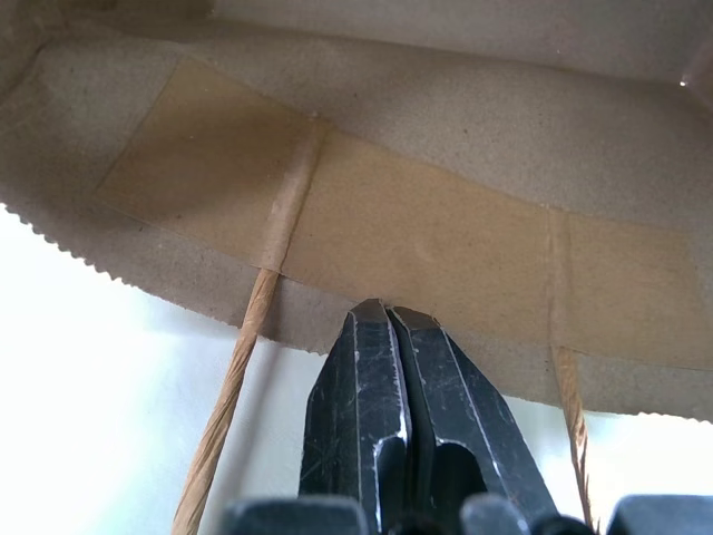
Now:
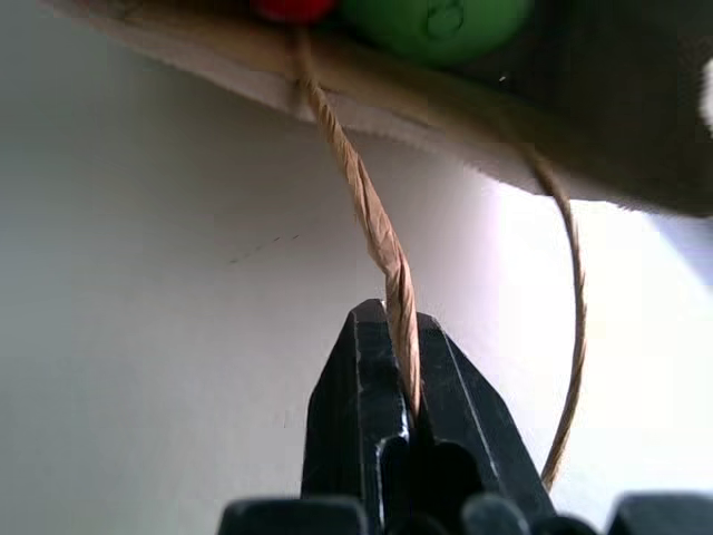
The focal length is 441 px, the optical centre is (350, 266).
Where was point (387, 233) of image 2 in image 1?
moved
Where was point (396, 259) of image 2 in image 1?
moved
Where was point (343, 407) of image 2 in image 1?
on the gripper
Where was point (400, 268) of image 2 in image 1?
moved
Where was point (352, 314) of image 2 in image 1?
on the gripper
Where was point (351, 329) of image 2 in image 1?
on the gripper
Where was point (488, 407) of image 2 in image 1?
on the gripper
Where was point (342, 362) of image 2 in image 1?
on the gripper
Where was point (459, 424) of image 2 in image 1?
on the gripper
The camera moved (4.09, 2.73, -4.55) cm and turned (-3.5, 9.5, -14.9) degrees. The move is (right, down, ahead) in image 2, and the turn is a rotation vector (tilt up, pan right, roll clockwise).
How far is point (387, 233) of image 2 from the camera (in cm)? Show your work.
Match in image 1: it moved, so can't triangulate
Depth ≈ 7.8 cm
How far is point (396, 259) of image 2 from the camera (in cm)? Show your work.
Match in image 1: it moved, so can't triangulate
Depth ≈ 7.6 cm
